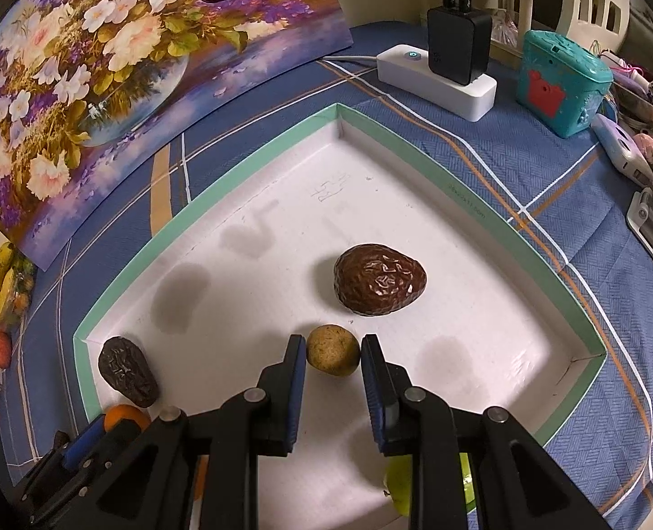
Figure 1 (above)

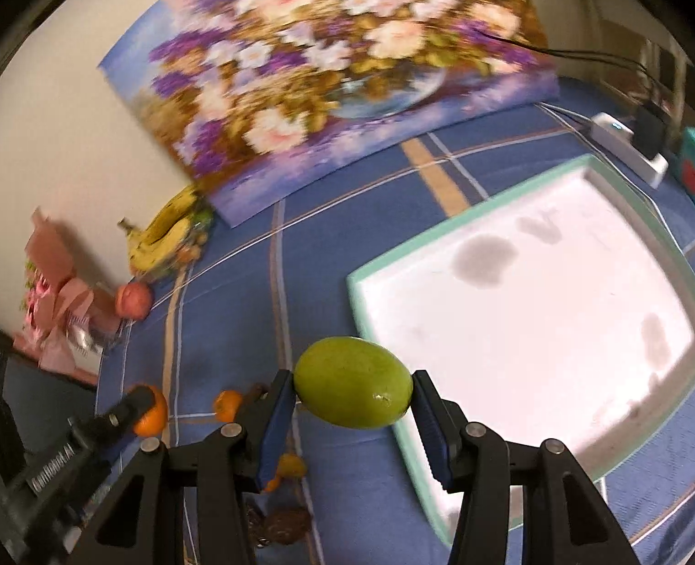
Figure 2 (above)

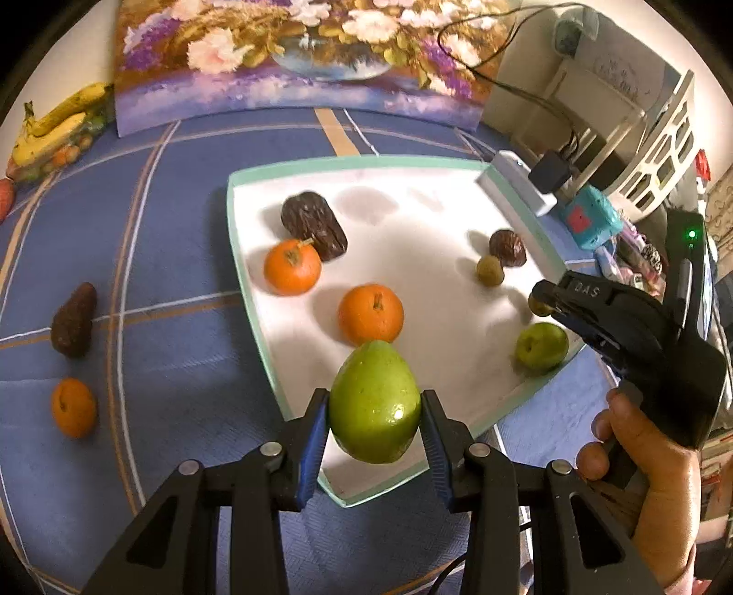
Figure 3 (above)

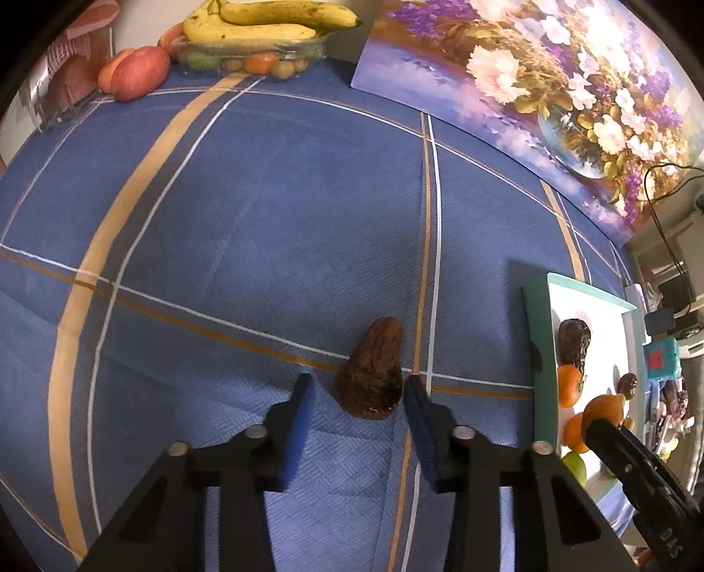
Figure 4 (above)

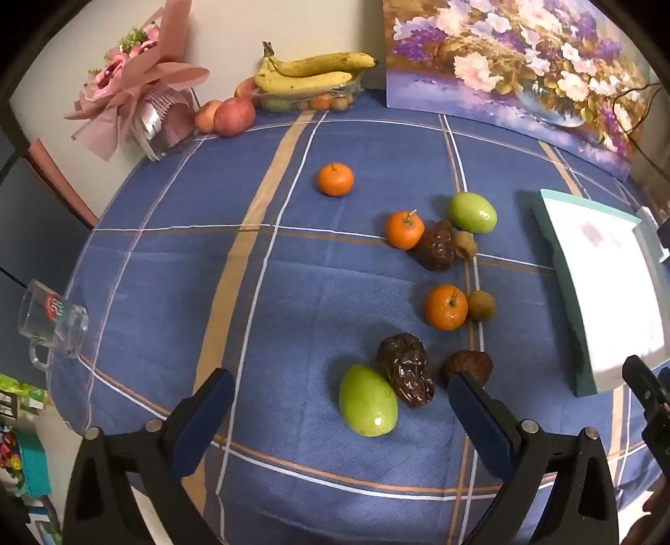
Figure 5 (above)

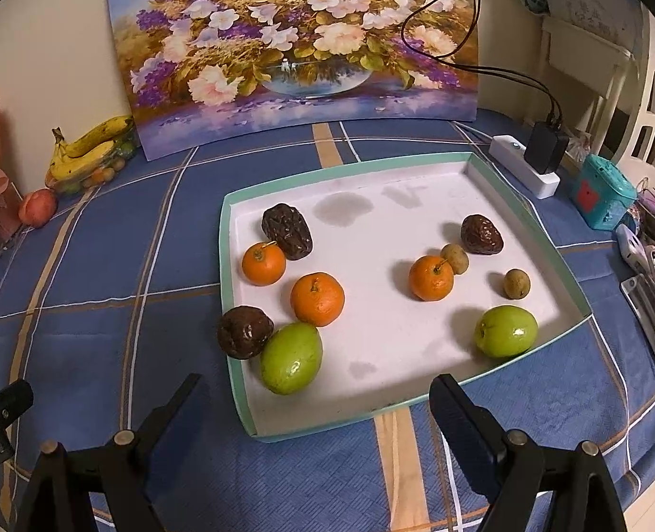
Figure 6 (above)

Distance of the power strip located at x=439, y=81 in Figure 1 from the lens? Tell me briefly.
Approximately 18.6 centimetres.
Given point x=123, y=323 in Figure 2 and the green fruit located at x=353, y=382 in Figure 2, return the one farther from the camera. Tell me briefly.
Point x=123, y=323 in Figure 2 is further away.
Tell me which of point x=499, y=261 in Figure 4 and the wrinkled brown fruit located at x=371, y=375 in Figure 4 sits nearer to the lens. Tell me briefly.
The nearer one is the wrinkled brown fruit located at x=371, y=375 in Figure 4.
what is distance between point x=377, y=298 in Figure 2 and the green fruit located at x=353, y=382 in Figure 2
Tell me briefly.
My estimate is 16.0 centimetres.
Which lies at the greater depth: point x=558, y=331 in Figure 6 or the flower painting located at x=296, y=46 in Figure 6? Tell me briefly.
The flower painting located at x=296, y=46 in Figure 6 is further away.
